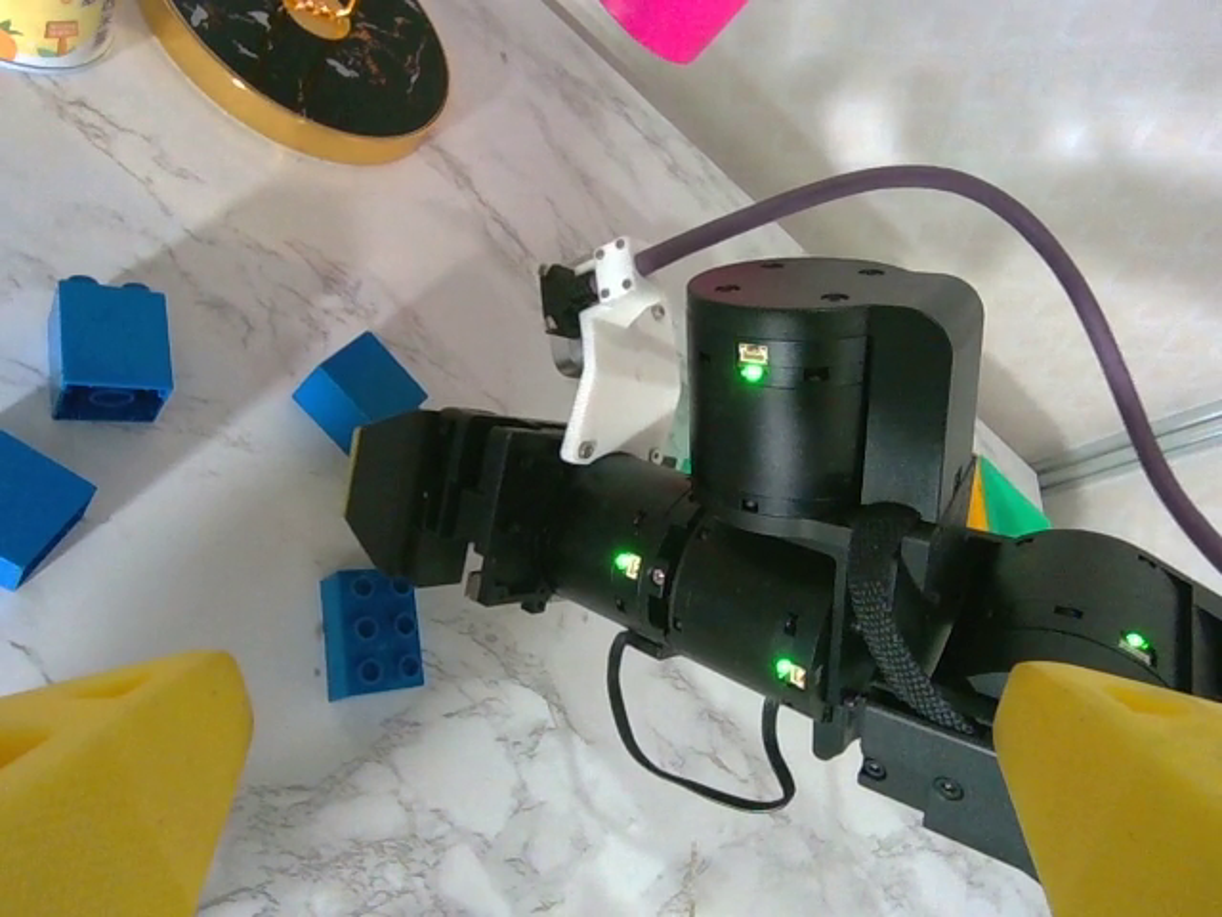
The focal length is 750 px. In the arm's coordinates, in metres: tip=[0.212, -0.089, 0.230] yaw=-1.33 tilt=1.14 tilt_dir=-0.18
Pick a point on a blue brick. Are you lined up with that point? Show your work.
Blue brick: pixel (111, 373)
Going straight down, the gripper lands at: (170, 766)
Offset right in the image ~ -0.054 m
Offset up in the image ~ 0.117 m
Image right, in the arm's axes = (cos(yaw), sin(yaw)) = (cos(-1.33), sin(-1.33)) = (0.238, -0.971)
Image up, in the arm's axes = (-sin(yaw), cos(yaw)) = (0.971, 0.238)
Move = offset right * image right + offset up * image up = -0.054 * (0.238, -0.971) + 0.117 * (0.971, 0.238) = (0.101, 0.080) m
Goal = tip + move = (0.212, -0.089) + (0.101, 0.080) = (0.313, -0.009) m
Distance to move = sqrt(0.101**2 + 0.080**2) = 0.129 m
Lined up (within 0.02 m)? 0.129 >= 0.02, so no
